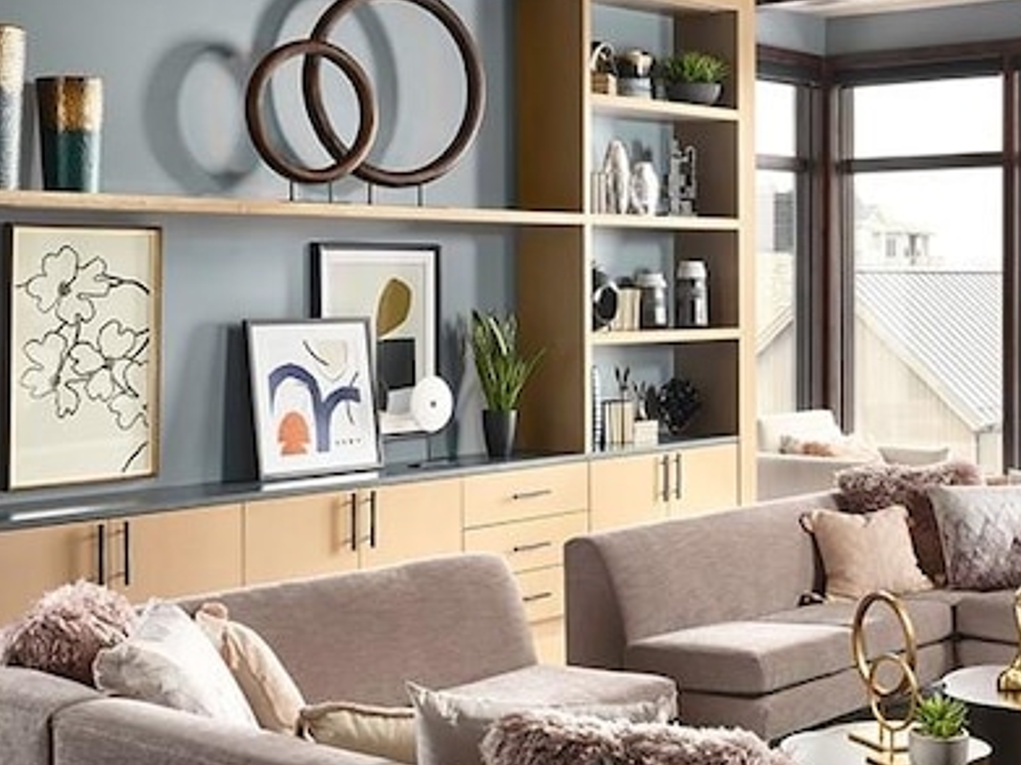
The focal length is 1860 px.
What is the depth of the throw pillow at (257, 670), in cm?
378.7
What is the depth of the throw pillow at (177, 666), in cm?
341.4
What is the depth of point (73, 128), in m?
5.746
